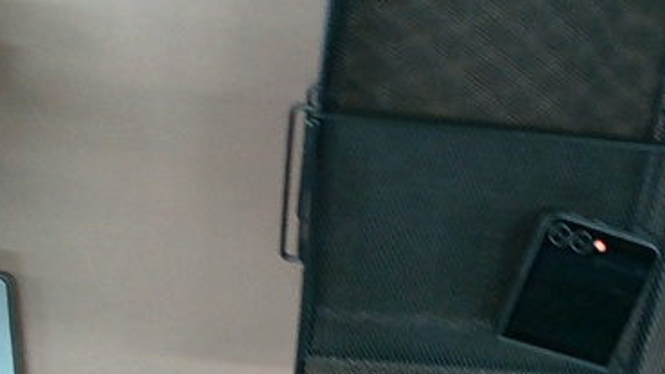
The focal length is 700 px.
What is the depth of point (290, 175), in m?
0.520
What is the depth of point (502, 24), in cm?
49.5
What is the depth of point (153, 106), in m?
0.502
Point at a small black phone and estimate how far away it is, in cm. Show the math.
Location: (588, 270)
Edges: (555, 351), (604, 226)
Apparent size = √((604 − 555)² + (351 − 226)²) = 134 px
True size ≈ 8.0 cm
Depth = focal length × true size ÷ apparent size = 700 × 8.0 ÷ 134 = 41.8 cm
